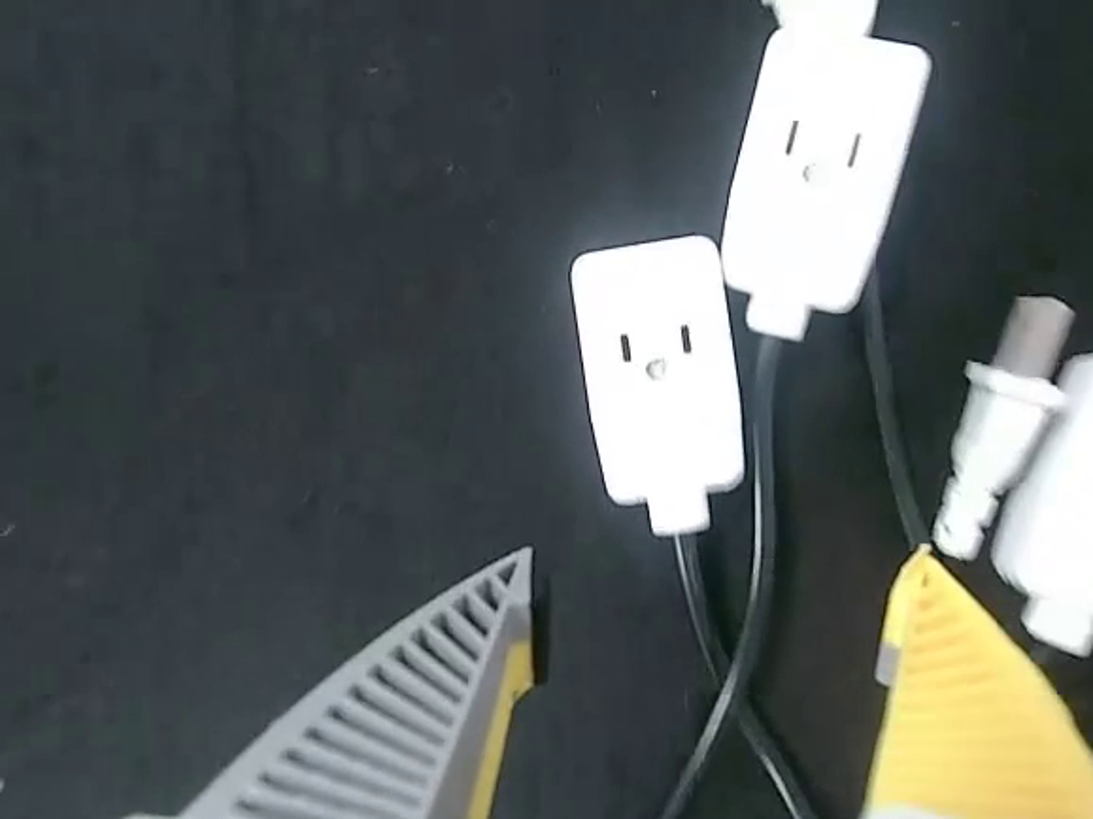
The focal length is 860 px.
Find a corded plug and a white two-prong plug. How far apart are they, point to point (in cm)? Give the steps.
Corded plug: at (837, 99), depth ~ 16.1 cm
White two-prong plug: at (652, 316), depth ~ 16.9 cm
Gap in the image plane ~ 5.2 cm
Depth gap = 16.9 - 16.1 = 0.8 cm
Distance = sqrt(gap in the image plane**2 + depth gap**2) = sqrt(5.2**2 + 0.8**2) = 5.3 cm
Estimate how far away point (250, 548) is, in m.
0.195
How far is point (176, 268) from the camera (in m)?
0.196
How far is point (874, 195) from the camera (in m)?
0.163
